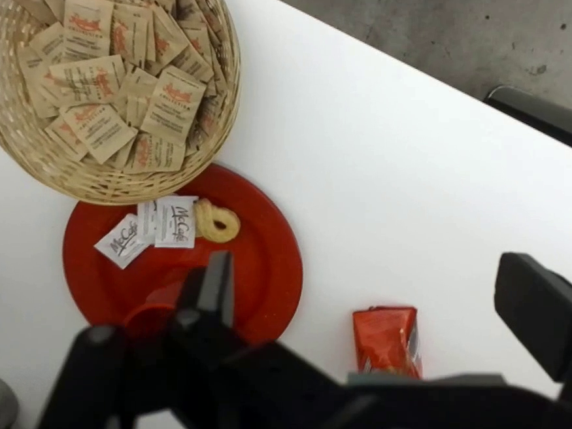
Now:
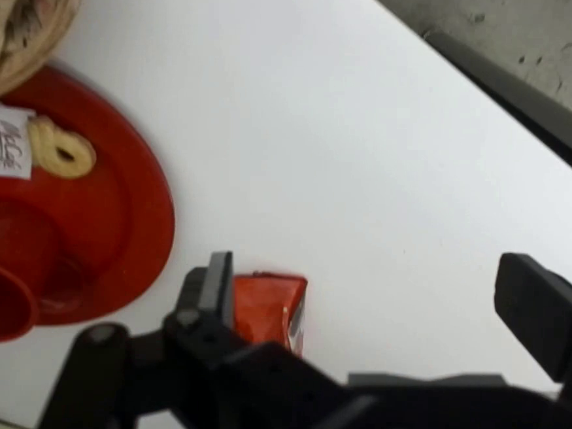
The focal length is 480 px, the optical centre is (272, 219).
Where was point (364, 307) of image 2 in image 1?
[474, 329]
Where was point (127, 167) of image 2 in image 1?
[264, 229]
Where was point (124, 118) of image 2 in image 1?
[260, 192]
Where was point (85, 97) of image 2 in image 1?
[232, 180]
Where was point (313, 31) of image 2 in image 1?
[393, 106]
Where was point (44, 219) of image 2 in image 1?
hidden
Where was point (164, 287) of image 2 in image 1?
[298, 326]
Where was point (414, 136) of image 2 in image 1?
[489, 171]
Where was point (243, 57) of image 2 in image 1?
[343, 133]
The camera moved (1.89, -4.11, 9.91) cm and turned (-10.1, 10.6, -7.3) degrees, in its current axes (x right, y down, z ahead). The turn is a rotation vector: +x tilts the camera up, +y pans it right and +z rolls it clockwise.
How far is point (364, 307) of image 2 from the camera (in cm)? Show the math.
Same point in image 1: (474, 329)
Lens distortion: small
With the camera's turn undone = (474, 329) rotated by (10.1, -10.6, 7.3) degrees = (363, 256)
Parallax in y = 256 - 307 = -51 px
Pixels from centre = 256 - 219 = 37 px
Depth = (focal length × move down - pixels from centre × move ahead) / parallax = (480 × (-4.11) - 37 × 9.91) / (-51) = (-1972.8 - 366.67) / (-51) = -2339.47 / (-51) = 45.9 cm
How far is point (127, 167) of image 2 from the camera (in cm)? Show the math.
Same point in image 1: (264, 229)
Lens distortion: small
With the camera's turn undone = (264, 229) rotated by (10.1, -10.6, 7.3) degrees = (177, 136)
Parallax in x = 177 - 127 = 50 px
Pixels from centre = 177 - 272 = -95 px
Depth = (focal length × move right - pixels from centre × move ahead) / parallax = (480 × 1.89 - (-95) × 9.91) / 50 = (907.2 - (-941.45)) / 50 = 1848.65 / 50 = 37.0 cm
